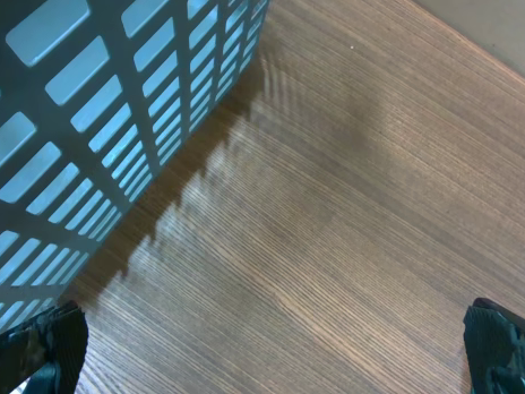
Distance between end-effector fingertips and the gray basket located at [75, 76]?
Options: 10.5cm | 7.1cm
10.5cm
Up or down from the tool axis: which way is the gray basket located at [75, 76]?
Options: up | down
up
